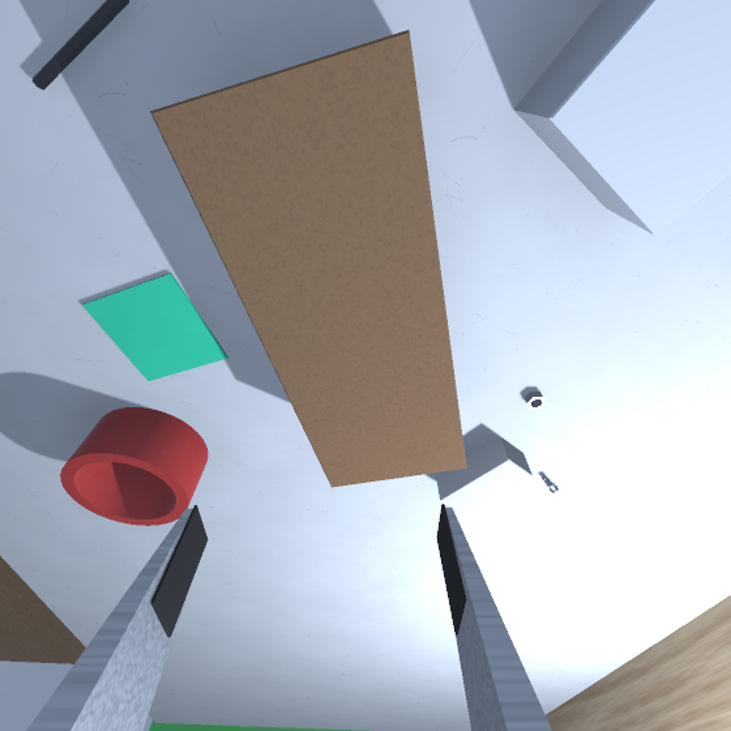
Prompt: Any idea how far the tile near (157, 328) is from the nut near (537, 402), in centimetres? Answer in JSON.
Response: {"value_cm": 28.7}

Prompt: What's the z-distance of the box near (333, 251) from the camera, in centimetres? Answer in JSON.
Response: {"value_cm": 16.9}

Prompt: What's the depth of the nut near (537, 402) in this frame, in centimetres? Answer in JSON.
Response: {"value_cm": 30.4}

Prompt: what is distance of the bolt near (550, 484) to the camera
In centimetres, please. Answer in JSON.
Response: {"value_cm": 36.1}

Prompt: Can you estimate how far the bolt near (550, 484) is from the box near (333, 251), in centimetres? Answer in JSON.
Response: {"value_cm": 31.4}

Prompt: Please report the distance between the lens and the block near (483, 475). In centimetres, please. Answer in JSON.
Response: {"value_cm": 32.3}

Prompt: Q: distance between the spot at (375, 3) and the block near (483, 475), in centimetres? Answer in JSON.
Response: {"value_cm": 31.0}

